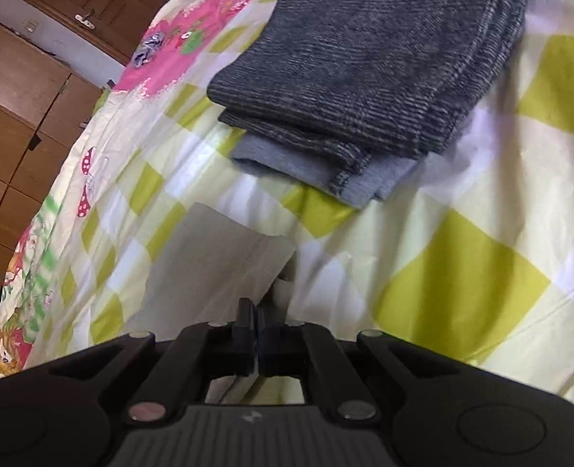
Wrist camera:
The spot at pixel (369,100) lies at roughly 14 centimetres from the camera.
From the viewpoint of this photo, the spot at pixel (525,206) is 11 centimetres away.
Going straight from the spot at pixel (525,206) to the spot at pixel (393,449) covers 10 centimetres.
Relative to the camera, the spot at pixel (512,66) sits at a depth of 14 centimetres.
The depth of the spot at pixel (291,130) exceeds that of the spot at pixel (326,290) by 3 centimetres.
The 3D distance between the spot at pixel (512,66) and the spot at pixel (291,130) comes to 13 centimetres.
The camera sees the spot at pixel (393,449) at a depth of 5 centimetres.
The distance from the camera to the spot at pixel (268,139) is 22 centimetres.
